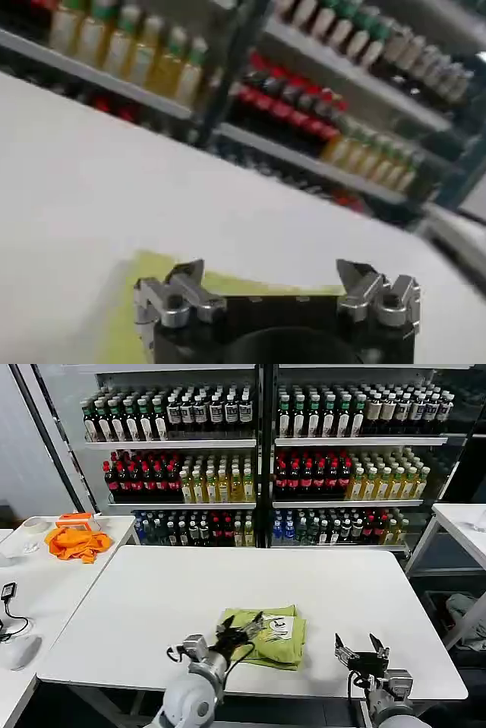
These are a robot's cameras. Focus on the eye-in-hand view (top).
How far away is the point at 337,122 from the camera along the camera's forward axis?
121.8 centimetres

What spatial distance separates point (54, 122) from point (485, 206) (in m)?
2.798

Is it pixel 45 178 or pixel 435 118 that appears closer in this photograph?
pixel 45 178

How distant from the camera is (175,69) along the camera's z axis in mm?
1033

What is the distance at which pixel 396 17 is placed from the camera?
1332mm

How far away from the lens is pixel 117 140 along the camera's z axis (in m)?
0.497

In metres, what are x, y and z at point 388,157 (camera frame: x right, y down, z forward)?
(0.596, -0.103, 1.317)

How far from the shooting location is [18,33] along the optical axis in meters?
0.888

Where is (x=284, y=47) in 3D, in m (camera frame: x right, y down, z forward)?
(0.163, -0.528, 1.277)

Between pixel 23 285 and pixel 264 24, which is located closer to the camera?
pixel 23 285

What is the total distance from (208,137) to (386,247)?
24.28 inches

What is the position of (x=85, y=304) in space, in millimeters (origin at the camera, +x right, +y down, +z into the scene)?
(-116, 90, 242)

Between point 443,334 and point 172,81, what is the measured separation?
94.8 centimetres

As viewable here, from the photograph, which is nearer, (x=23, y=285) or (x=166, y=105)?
(x=23, y=285)

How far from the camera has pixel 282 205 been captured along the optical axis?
1.891 feet

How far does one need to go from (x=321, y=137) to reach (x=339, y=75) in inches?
14.50

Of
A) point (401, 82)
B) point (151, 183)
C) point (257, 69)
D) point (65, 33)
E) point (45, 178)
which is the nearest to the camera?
point (45, 178)

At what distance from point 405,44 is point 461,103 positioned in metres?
0.382

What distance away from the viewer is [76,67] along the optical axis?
3.087ft

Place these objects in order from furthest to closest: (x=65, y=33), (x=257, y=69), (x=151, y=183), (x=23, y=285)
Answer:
(x=257, y=69) → (x=65, y=33) → (x=151, y=183) → (x=23, y=285)

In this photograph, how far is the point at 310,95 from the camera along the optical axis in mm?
1168

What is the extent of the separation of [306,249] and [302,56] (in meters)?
1.043

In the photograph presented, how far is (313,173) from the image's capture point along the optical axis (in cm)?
147.2
